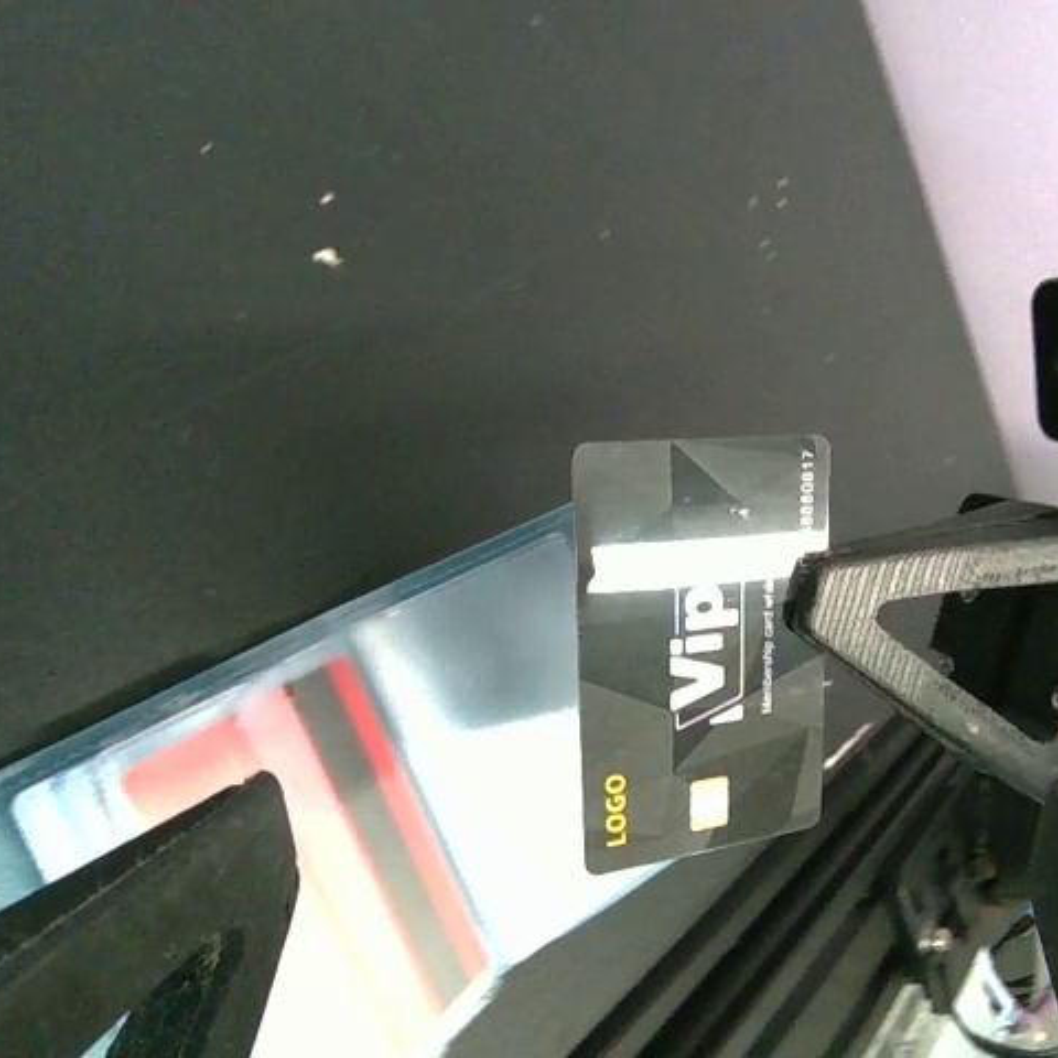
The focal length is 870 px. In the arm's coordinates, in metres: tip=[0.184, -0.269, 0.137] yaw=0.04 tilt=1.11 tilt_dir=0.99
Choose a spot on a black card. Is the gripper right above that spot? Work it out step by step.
Black card: at (704, 693)
Where the gripper would land: (186, 847)
Gap right in the image ~ 0.061 m
Gap up in the image ~ 0.031 m
Image right, in the arm's axes = (cos(yaw), sin(yaw)) = (cos(0.04), sin(0.04)) = (0.999, 0.040)
Image up, in the arm's axes = (-sin(yaw), cos(yaw)) = (-0.040, 0.999)
Move = gap right * image right + gap up * image up = 0.061 * (0.999, 0.040) + 0.031 * (-0.040, 0.999) = (0.060, 0.033) m
Goal = tip + move = (0.184, -0.269) + (0.060, 0.033) = (0.244, -0.236) m
Length of the move = sqrt(0.060**2 + 0.033**2) = 0.068 m
Lined up (within 0.02 m)? 0.068 >= 0.02, so no
